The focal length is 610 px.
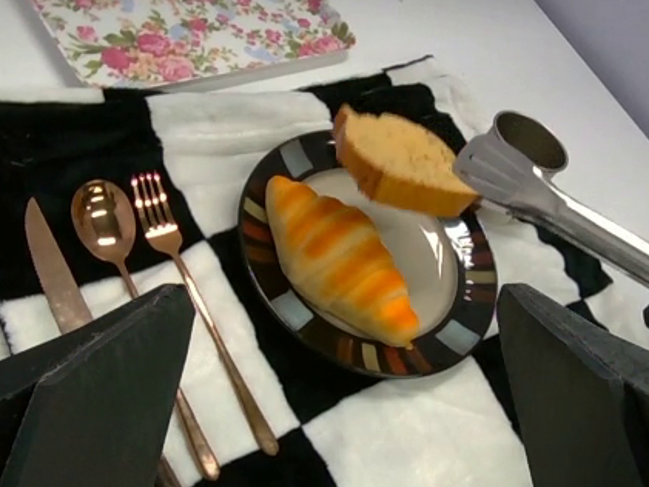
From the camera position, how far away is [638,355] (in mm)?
93

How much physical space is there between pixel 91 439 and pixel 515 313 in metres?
0.09

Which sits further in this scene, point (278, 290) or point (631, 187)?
point (631, 187)

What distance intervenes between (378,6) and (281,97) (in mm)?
260

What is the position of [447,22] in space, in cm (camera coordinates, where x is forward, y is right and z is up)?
(75.3, 15.8, 28.2)

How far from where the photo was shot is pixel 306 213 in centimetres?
43.1

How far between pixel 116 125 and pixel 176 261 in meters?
0.12

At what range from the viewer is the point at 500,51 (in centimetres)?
76.1

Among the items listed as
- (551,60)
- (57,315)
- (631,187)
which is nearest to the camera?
(57,315)

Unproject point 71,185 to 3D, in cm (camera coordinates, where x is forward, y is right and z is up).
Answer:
(42.2, -17.2, 4.0)

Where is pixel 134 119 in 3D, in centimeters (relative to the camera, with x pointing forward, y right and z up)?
(46.5, -14.3, 9.5)

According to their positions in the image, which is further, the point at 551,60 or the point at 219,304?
the point at 551,60

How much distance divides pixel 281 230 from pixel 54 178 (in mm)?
157

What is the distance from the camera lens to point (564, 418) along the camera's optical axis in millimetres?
100

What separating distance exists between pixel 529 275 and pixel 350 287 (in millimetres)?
211

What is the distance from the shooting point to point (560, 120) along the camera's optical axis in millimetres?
730

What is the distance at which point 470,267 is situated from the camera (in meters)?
0.51

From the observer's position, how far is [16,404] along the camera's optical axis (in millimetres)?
80

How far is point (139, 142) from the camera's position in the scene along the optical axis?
0.46m

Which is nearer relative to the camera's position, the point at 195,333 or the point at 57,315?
the point at 57,315

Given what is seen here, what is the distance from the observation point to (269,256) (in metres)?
0.44

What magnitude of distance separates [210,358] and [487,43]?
1.867 feet

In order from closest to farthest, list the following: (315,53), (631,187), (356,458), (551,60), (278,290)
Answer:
(356,458)
(278,290)
(315,53)
(631,187)
(551,60)
